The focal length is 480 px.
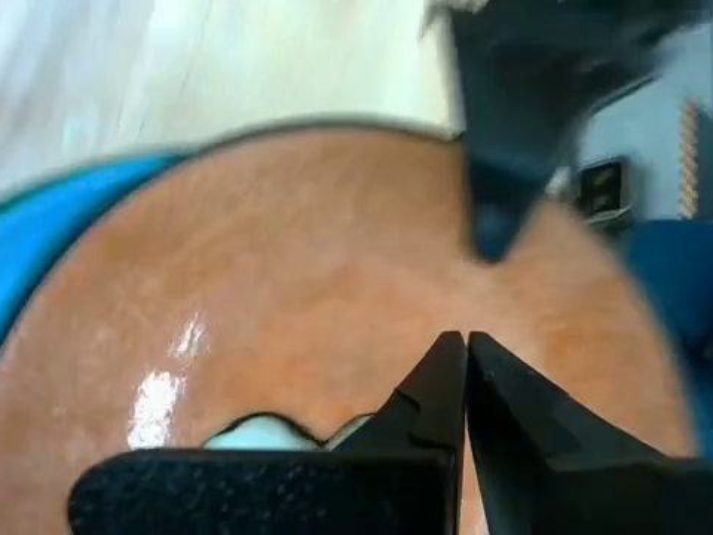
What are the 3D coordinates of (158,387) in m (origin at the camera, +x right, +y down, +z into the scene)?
(-0.060, 0.036, 0.152)

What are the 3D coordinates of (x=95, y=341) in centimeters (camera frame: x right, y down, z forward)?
(-7.5, 2.1, 14.6)

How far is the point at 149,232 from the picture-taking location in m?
0.147

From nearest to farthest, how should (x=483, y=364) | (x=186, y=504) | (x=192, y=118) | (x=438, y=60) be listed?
1. (x=186, y=504)
2. (x=483, y=364)
3. (x=192, y=118)
4. (x=438, y=60)

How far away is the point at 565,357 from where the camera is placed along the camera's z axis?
0.470 feet

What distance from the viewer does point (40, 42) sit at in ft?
0.576

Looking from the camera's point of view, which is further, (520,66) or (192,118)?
(192,118)

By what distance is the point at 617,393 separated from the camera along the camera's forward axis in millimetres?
137

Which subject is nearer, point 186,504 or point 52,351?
point 186,504

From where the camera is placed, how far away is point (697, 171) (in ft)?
4.896

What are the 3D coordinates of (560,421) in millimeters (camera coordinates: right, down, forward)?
(28, 21, 62)

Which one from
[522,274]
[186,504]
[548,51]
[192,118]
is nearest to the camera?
[186,504]

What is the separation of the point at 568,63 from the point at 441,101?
0.152 meters

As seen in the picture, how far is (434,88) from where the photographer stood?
0.855 feet

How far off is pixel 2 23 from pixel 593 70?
0.614 ft

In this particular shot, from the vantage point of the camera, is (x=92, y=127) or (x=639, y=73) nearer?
(x=639, y=73)

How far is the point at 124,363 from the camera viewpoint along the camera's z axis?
0.149 meters

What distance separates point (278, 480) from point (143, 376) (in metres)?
0.130

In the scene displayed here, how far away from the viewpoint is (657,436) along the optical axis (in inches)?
5.27

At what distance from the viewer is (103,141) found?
7.09 inches

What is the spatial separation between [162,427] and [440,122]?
19.7cm

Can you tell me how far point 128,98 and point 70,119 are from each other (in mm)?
21

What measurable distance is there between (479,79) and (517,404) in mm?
93
